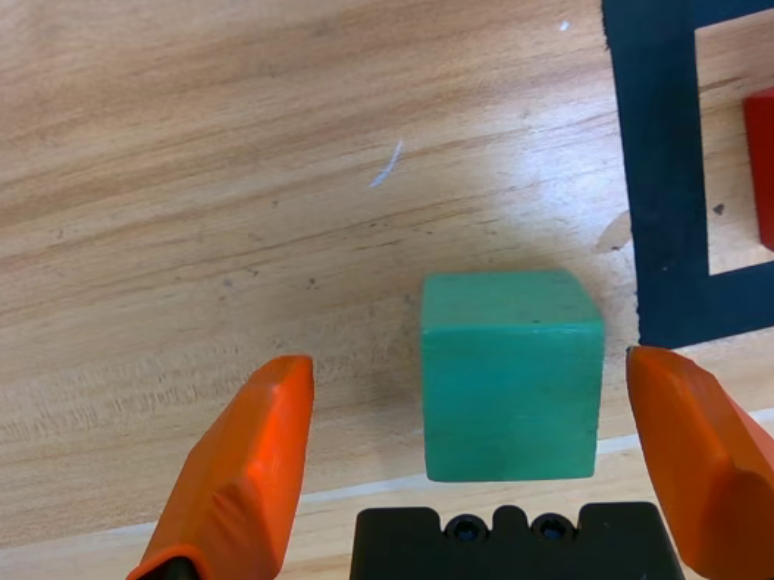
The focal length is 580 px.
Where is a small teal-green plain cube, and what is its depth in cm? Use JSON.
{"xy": [513, 373], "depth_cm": 12.7}
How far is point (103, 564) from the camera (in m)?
0.206
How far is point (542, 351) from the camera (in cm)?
12.5
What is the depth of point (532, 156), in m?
0.148
